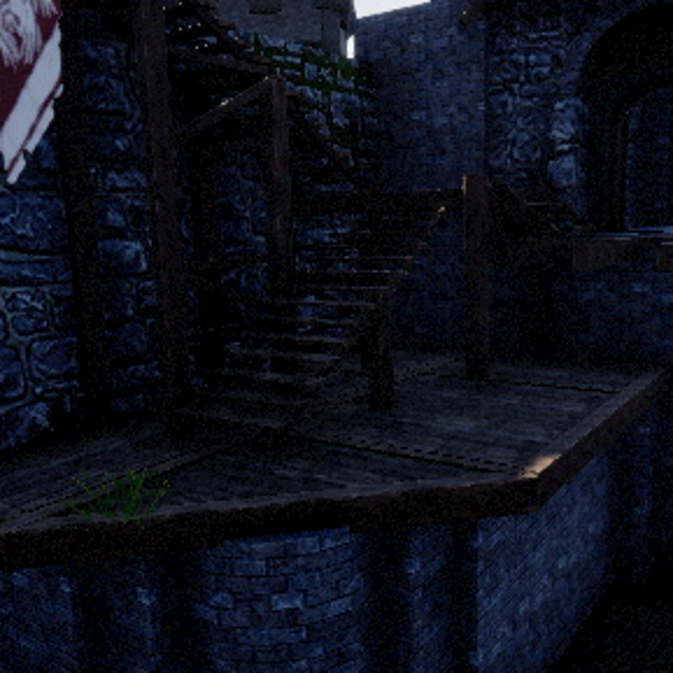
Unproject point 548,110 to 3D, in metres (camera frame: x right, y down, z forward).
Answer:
(3.97, -4.25, 14.29)

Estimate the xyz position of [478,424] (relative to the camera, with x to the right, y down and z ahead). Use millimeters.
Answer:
(1890, 1188, 10011)

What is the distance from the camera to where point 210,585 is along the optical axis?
24.5ft

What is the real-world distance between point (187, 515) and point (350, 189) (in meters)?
9.84

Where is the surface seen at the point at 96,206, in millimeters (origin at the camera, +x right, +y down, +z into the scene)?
(-3393, -1837, 10461)

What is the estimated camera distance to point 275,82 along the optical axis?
10.7m

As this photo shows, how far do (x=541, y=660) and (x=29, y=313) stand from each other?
867 cm

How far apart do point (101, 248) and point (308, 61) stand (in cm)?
607

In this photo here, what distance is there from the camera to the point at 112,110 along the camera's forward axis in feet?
34.8

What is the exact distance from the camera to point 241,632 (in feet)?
24.4

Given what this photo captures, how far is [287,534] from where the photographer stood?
743 centimetres

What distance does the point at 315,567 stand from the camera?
24.3 feet

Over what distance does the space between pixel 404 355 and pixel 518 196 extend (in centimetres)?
440

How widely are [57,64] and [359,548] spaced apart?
5383 millimetres

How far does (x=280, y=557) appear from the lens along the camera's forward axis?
7.31 m

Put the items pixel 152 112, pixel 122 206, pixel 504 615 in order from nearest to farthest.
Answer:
pixel 152 112, pixel 504 615, pixel 122 206

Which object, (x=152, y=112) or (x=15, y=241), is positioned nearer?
(x=152, y=112)

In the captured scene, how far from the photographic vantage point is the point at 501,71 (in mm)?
14686

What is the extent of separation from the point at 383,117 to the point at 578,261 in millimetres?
6594

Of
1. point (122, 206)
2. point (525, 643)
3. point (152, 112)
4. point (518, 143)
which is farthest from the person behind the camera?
point (518, 143)

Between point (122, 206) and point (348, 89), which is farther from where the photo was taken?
point (348, 89)

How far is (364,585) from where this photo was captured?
25.8 ft

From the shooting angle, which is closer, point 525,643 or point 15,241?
point 15,241
